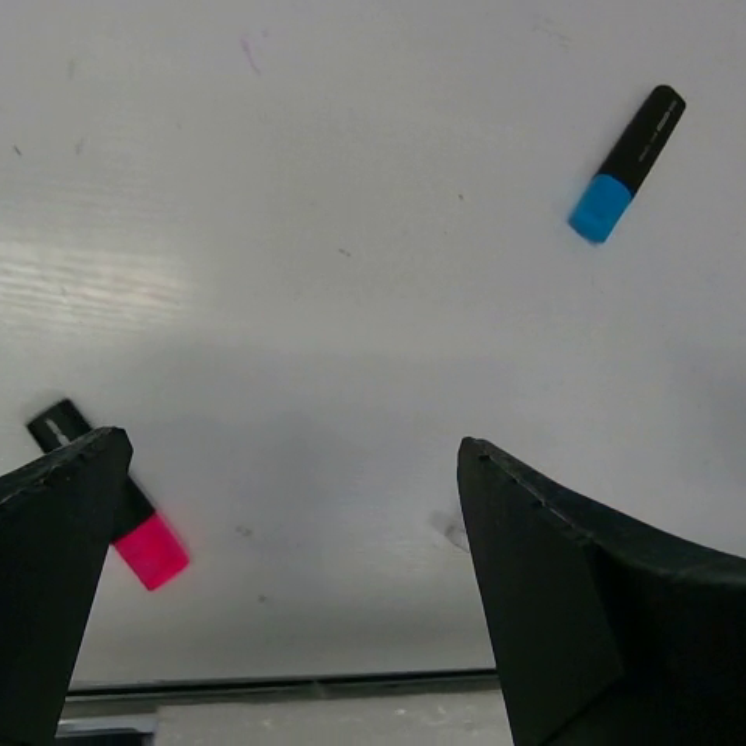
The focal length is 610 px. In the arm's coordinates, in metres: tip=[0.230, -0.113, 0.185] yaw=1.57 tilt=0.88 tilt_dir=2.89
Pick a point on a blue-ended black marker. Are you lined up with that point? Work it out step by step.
Blue-ended black marker: at (605, 201)
Where the gripper would land, going straight down: (208, 397)
Offset right in the picture ≈ 0.228 m
Offset up in the picture ≈ 0.112 m
Picture right, in the arm's axes = (cos(yaw), sin(yaw)) = (cos(1.57), sin(1.57)) = (0.001, 1.000)
Picture up, in the arm's axes = (-sin(yaw), cos(yaw)) = (-1.000, 0.001)
Move = offset right · picture right + offset up · picture up = 0.228 · (0.001, 1.000) + 0.112 · (-1.000, 0.001) = (-0.112, 0.228) m
Goal = tip + move = (0.230, -0.113) + (-0.112, 0.228) = (0.118, 0.115) m
Distance to move = √((-0.112)² + 0.228²) = 0.254 m
Lined up (within 0.02 m)? 0.254 ≥ 0.02, so no
